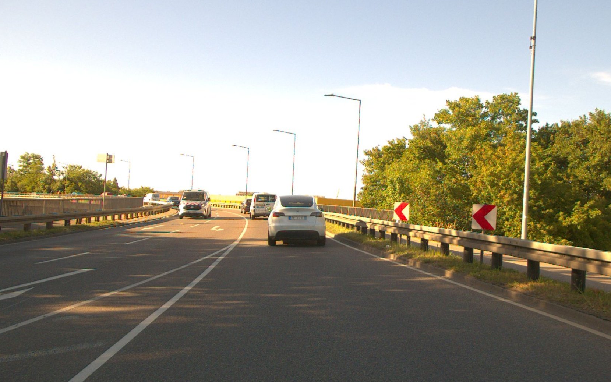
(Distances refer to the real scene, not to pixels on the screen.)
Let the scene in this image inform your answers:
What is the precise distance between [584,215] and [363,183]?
57.6ft

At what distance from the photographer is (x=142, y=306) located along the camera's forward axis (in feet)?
28.6

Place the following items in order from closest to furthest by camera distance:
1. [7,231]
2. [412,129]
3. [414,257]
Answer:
[414,257], [7,231], [412,129]

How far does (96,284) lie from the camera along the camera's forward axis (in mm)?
10847

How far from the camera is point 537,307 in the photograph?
867 cm

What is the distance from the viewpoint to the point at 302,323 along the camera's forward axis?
749cm

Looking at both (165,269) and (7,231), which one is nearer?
(165,269)

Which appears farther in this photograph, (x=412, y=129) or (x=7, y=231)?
(x=412, y=129)

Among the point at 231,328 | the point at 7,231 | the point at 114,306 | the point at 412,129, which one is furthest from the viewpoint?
the point at 412,129

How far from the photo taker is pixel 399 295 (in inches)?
380

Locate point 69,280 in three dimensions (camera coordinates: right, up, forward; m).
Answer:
(-4.49, -1.62, 11.38)

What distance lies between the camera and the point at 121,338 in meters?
6.60

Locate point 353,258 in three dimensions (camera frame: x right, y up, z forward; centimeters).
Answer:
(128, -170, 1568)

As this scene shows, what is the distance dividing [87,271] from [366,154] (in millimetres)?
32599

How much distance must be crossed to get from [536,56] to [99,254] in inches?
547

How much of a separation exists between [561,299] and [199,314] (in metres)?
5.17

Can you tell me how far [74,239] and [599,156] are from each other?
30.2 m

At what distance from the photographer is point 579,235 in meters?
27.7

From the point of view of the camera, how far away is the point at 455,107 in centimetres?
4292

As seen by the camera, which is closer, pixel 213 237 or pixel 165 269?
pixel 165 269

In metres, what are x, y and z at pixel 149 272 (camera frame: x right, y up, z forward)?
(-3.30, -1.64, 12.59)

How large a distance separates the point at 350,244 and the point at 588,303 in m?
12.5

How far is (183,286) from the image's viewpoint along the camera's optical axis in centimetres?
1047
